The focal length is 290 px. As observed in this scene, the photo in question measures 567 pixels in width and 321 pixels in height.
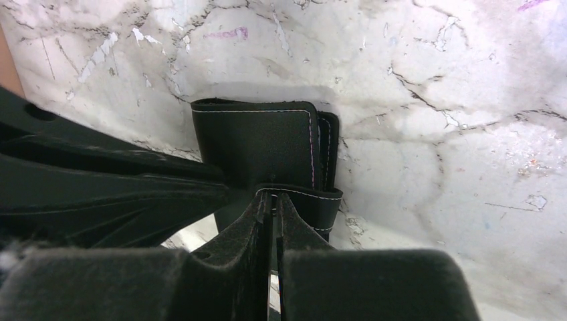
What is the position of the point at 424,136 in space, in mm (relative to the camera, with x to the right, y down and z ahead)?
(60, -11, 125)

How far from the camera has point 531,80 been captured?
10.2 cm

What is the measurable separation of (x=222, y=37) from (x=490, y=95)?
0.395 feet

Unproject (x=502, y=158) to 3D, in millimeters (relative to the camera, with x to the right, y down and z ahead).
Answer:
(88, -1, 116)

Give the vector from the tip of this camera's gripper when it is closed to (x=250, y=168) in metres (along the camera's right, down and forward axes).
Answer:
(-0.013, -0.015, 0.005)

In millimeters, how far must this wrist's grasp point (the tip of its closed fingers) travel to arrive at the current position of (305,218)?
18

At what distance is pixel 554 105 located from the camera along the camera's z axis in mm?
102

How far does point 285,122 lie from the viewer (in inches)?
5.37

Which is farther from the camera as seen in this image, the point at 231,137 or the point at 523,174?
the point at 231,137

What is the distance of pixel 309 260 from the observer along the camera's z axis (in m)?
0.03

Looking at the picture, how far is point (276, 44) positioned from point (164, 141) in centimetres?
10.6

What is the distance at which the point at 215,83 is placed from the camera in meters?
0.16

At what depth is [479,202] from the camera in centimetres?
12.8

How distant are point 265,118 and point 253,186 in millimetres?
39

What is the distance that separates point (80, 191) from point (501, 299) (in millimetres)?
194

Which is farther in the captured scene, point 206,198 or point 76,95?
point 76,95

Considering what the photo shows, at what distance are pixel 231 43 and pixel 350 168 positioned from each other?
0.282 ft

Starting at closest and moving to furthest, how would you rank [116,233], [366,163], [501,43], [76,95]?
[501,43] → [116,233] → [366,163] → [76,95]

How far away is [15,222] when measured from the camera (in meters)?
0.10

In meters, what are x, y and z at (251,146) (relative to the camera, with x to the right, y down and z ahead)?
(-0.017, -0.008, 0.148)

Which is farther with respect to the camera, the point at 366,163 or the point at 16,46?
the point at 16,46

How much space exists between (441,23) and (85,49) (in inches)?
8.12

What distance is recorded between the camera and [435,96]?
0.383 feet

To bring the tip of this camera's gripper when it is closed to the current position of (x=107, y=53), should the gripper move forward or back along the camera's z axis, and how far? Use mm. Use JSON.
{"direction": "forward", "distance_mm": 32}

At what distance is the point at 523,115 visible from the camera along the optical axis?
107mm

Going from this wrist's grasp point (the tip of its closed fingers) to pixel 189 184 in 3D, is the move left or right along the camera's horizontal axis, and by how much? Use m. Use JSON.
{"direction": "left", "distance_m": 0.037}

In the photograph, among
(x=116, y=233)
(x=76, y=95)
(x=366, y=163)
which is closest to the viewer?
(x=116, y=233)
